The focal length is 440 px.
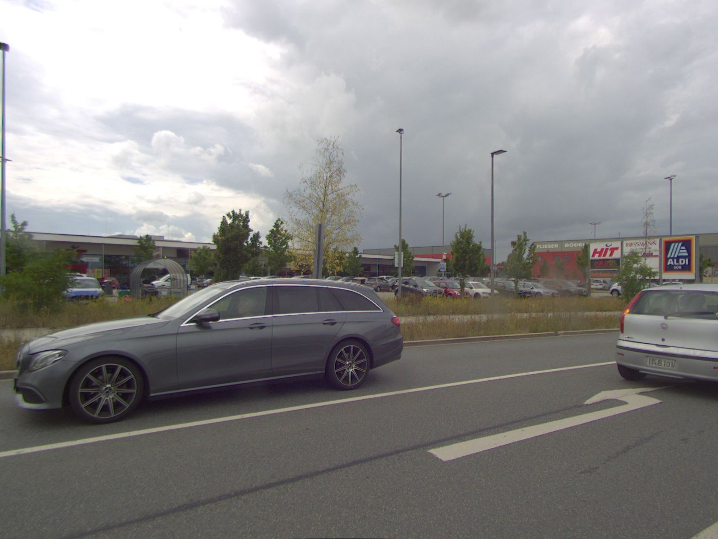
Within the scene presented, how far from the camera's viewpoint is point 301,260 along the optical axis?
57.3ft

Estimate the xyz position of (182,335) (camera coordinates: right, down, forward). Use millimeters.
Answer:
(-1981, 714, 4893)

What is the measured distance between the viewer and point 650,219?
2869cm

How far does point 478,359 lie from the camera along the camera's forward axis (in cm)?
846

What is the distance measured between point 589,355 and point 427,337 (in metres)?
3.62

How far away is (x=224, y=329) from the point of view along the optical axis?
5.13m

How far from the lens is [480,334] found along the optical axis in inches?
476

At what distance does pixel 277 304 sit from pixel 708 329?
561 cm

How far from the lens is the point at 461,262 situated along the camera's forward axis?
30.0m

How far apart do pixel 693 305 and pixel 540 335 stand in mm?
5606

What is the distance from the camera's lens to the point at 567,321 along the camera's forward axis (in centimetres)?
1451

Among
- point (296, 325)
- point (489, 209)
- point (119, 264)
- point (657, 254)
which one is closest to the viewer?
point (296, 325)

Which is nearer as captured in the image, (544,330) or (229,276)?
(544,330)

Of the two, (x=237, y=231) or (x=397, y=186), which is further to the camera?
(x=397, y=186)

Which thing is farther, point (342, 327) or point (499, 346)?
point (499, 346)

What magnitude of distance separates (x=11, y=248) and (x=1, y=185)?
49.0ft

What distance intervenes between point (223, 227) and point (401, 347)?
1656 cm

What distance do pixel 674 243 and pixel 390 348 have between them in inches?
1285

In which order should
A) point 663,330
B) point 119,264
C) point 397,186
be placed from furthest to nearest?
point 119,264 → point 397,186 → point 663,330

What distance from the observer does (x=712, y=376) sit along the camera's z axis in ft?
18.6

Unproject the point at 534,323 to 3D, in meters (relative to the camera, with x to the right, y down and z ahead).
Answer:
(5.36, 1.59, 13.70)

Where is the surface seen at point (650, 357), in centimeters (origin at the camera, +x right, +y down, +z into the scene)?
(407, 118, 631)

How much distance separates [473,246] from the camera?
29753mm
